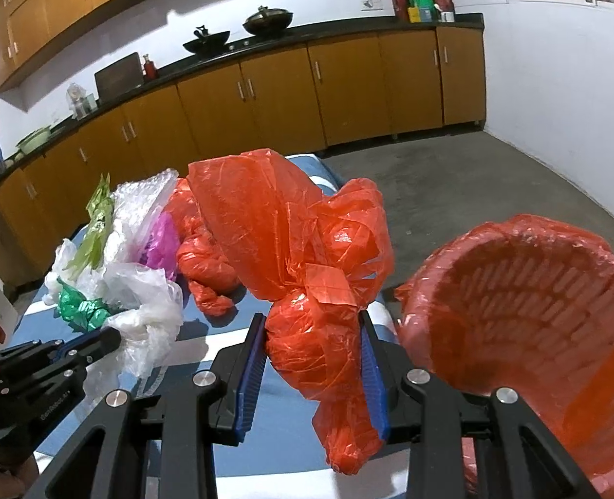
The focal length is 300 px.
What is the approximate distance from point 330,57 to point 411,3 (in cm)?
93.1

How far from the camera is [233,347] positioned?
0.094 meters

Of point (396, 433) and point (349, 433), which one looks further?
point (349, 433)

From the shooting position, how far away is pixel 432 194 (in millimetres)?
1261

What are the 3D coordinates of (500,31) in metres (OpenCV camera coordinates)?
(1.155, -1.307, 1.153)

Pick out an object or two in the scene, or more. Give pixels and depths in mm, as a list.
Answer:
- red lined basket (551, 333): 281 mm
- crumpled red plastic bag (293, 241): 103 mm
- grey floor (483, 182): 1253 mm

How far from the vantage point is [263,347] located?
104mm

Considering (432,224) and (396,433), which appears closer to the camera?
(396,433)

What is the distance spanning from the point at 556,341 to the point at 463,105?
6.123 ft

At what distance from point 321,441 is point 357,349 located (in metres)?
0.051

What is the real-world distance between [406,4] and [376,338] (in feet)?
7.793

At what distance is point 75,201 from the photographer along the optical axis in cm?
165.7

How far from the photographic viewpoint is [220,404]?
0.229ft

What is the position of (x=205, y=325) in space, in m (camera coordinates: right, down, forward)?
(-0.093, 0.071, 0.260)

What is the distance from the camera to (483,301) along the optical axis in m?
0.305

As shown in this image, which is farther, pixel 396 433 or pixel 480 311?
pixel 480 311

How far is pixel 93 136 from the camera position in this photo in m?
1.442

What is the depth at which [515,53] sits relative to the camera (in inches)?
44.35
